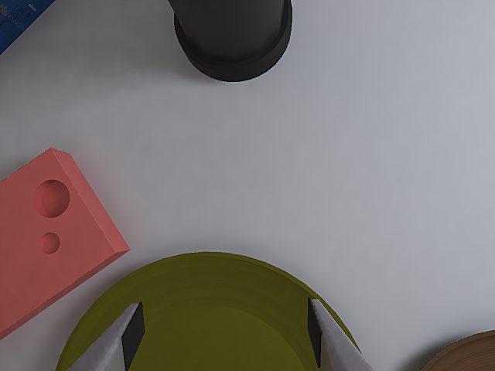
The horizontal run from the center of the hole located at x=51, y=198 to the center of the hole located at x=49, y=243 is 3.1 cm.
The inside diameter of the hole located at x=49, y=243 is 1.5 cm.
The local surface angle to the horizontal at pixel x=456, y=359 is 20°.
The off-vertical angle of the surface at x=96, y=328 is 68°.
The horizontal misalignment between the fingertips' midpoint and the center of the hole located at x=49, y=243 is 14.0 cm.
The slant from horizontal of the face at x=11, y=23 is 90°.
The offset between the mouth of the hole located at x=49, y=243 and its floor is 0.4 cm.
